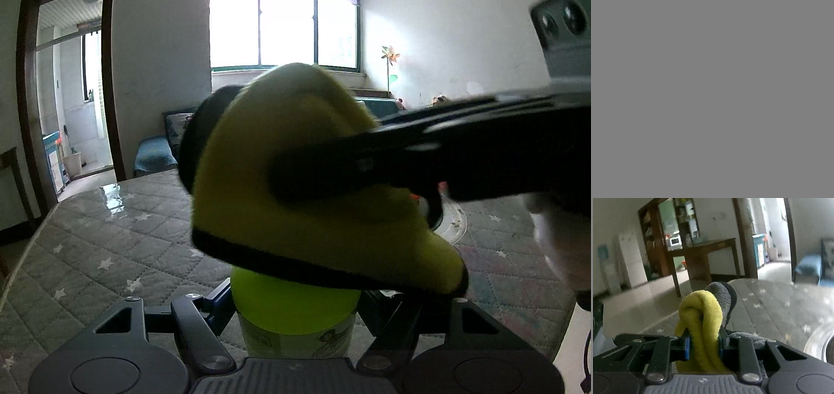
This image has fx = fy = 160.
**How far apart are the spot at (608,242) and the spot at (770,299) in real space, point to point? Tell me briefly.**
roughly 4.07 metres

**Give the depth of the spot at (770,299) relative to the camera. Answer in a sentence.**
Its depth is about 0.51 metres.

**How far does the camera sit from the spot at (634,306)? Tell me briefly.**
Roughly 2.69 metres.

